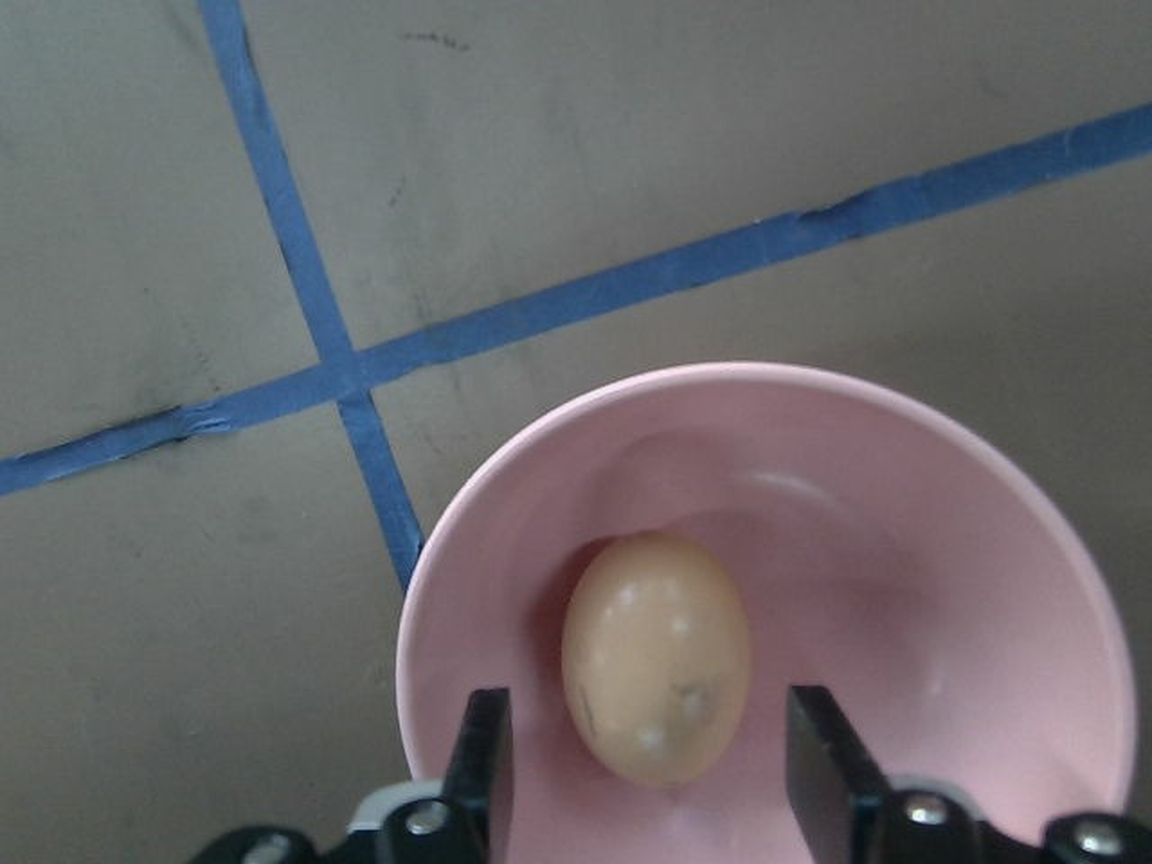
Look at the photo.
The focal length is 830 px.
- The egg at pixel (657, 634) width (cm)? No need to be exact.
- 4 centimeters.
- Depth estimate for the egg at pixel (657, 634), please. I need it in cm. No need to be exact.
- 18 centimeters.
